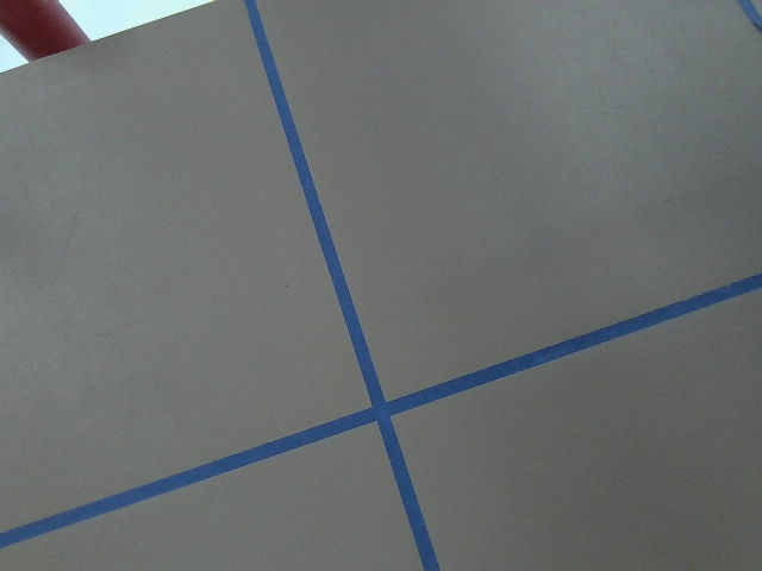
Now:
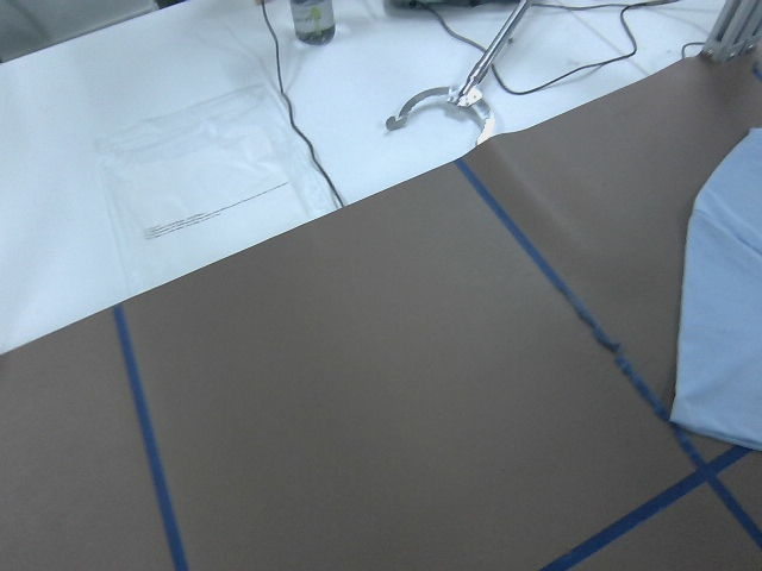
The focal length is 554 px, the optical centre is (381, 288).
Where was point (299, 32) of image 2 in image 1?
out of view
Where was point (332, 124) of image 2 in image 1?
out of view
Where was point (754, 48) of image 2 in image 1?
out of view
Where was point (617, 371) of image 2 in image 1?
out of view
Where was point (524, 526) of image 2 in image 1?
[715, 244]
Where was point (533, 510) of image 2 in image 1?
[728, 232]
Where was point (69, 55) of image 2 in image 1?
out of view
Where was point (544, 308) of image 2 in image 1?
out of view
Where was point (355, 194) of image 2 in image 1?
out of view
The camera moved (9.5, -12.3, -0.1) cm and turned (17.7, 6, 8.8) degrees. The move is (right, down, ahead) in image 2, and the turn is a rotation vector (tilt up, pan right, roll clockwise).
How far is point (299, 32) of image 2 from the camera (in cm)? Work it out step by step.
Match in image 1: out of view, so can't triangulate
Depth by eye ≈ 87.5 cm
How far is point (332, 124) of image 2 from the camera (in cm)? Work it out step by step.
Match in image 1: out of view, so can't triangulate
Depth by eye ≈ 79.4 cm
